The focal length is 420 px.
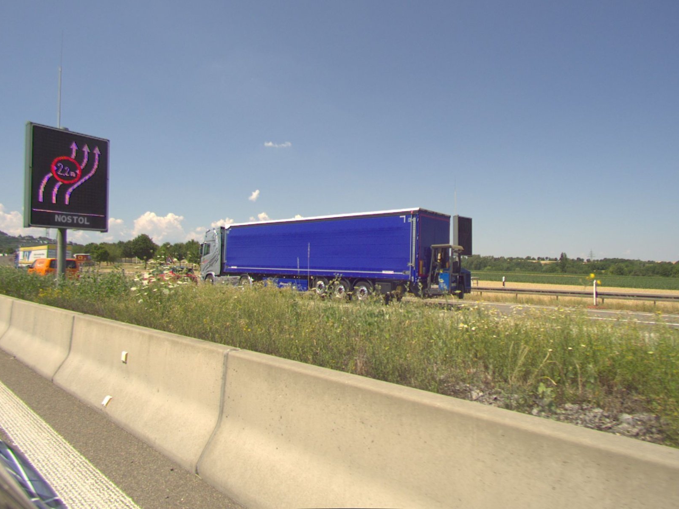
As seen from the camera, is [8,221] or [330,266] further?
[330,266]

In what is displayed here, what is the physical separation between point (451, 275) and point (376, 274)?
3203 millimetres

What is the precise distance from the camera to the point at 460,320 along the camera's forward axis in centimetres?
1314

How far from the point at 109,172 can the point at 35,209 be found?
79.9 inches

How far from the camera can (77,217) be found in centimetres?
1119

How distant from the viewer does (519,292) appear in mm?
21671

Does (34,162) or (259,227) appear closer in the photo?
(34,162)

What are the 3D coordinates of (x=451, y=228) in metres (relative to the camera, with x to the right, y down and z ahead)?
(4.38, -0.97, 16.34)

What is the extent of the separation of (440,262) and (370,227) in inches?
138

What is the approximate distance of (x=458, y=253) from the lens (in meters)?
16.2

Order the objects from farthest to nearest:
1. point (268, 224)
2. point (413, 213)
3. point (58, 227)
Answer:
point (268, 224)
point (413, 213)
point (58, 227)

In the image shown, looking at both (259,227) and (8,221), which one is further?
(259,227)

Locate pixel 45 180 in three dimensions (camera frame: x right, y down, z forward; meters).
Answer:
(-7.23, -1.79, 10.67)

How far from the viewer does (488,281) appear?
16127mm

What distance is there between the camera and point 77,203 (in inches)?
441

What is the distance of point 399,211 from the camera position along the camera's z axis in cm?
1684

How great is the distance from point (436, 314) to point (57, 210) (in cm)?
1158

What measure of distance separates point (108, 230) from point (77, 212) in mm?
874

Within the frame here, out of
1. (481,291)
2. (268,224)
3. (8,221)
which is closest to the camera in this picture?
(8,221)

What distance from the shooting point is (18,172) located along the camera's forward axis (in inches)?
407

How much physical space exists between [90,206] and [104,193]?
49 cm

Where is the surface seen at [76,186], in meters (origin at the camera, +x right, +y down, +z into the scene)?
(-6.73, -1.69, 11.10)

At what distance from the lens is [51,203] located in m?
10.7
